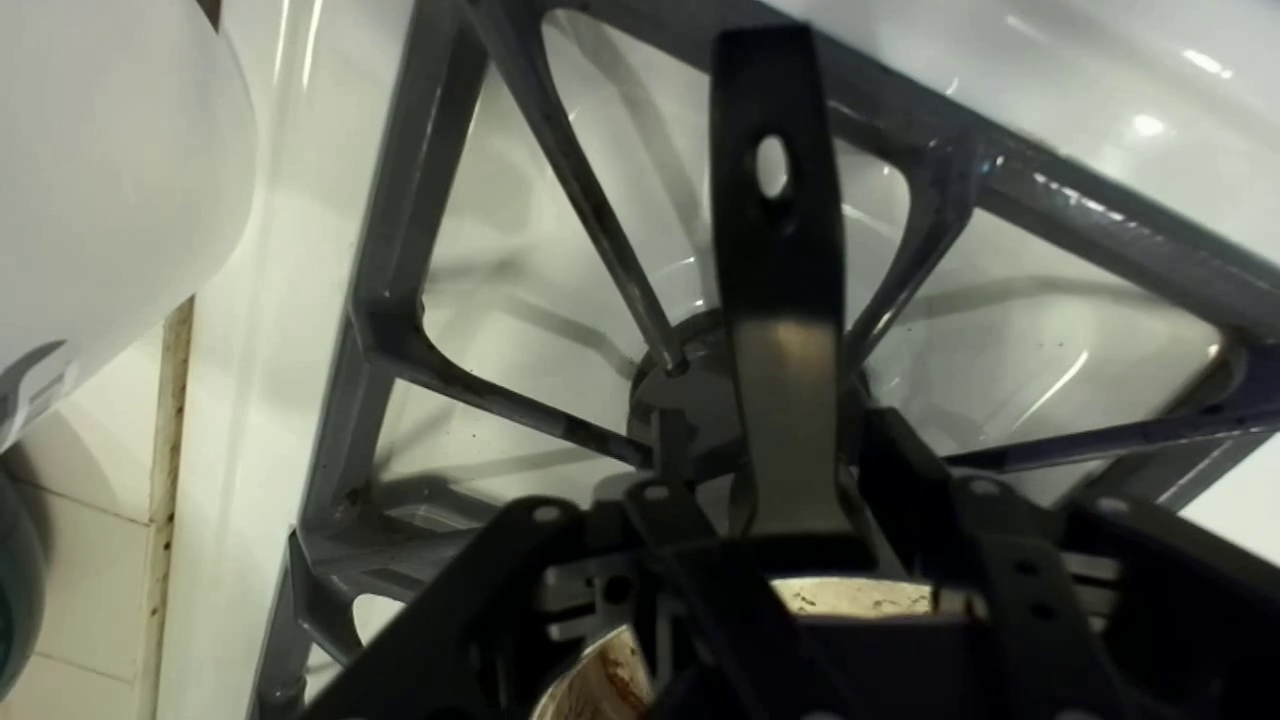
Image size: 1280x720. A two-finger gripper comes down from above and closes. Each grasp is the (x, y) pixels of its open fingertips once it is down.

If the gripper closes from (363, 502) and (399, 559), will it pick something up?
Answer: Yes

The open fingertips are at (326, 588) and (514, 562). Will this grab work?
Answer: No

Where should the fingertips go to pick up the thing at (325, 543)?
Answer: [[342, 484], [407, 575]]

